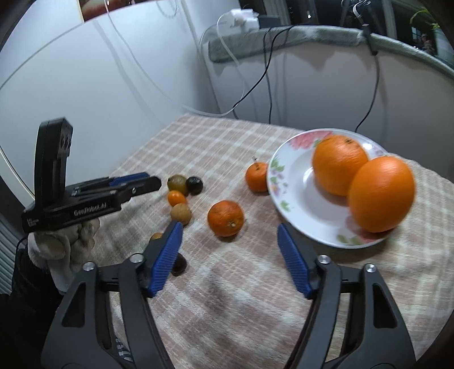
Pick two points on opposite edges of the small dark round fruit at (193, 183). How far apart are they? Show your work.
True span ≈ 2.6 cm
Opposite edges: (190, 176), (199, 193)
Span in pixels = √((199 − 190)² + (193 − 176)²) = 19 px
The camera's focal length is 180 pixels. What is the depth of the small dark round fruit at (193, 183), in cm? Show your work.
Distance from the camera = focal length × true span / span in pixels = 180 × 2.6 / 19 = 24.6 cm
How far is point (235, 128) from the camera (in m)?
0.341
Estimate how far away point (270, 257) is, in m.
0.159
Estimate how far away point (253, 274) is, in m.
0.150
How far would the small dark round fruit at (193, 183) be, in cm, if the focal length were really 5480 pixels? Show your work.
Distance from the camera = focal length × true span / span in pixels = 5480 × 2.6 / 19 = 749.9 cm
